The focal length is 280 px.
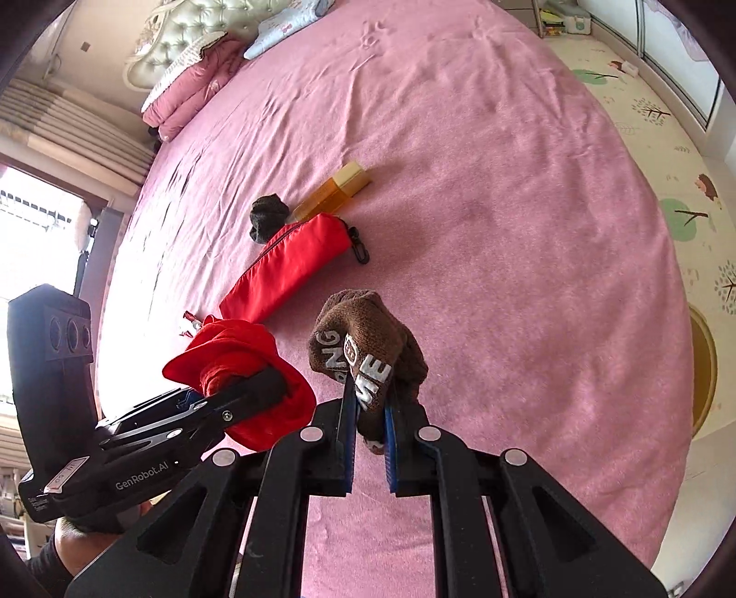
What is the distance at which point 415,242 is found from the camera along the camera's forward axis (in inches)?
10.83

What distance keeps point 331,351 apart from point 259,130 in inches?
24.65

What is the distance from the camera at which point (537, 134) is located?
0.231 m

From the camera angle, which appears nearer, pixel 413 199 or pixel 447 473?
pixel 447 473

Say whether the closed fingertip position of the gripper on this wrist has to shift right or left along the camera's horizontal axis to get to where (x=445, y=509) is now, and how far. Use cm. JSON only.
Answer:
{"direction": "right", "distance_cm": 1.7}

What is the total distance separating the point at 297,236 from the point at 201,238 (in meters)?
0.362

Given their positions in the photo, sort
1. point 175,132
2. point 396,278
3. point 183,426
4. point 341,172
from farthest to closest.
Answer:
point 175,132, point 341,172, point 396,278, point 183,426

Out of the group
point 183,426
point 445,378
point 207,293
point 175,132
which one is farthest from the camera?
point 175,132

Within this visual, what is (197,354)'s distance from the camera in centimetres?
13.8

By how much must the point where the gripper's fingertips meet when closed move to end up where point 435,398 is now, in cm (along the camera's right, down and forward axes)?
(5.8, 4.0, 10.0)

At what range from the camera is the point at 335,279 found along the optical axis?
0.310m

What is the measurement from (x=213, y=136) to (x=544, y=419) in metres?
1.066

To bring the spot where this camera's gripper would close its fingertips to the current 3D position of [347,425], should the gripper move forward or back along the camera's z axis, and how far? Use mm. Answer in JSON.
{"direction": "back", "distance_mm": 45}

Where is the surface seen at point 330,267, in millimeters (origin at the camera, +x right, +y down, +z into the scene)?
(-41, -47, 317)

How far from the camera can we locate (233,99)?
2.491 ft

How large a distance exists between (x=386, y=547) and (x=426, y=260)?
0.292 m

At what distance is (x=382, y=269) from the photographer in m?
0.285

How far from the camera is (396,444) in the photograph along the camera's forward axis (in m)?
0.078

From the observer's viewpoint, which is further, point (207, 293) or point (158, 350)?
point (158, 350)

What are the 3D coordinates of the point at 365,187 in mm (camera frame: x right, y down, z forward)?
(-2, -148, 323)

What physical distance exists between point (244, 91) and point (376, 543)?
123.8 cm

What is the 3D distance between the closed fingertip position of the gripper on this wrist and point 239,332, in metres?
0.081

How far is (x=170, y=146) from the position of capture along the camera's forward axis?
117.6 centimetres

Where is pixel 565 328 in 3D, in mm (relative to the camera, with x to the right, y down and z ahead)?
(164, 16, 191)

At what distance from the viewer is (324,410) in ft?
0.303

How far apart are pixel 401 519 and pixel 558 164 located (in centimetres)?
38.6
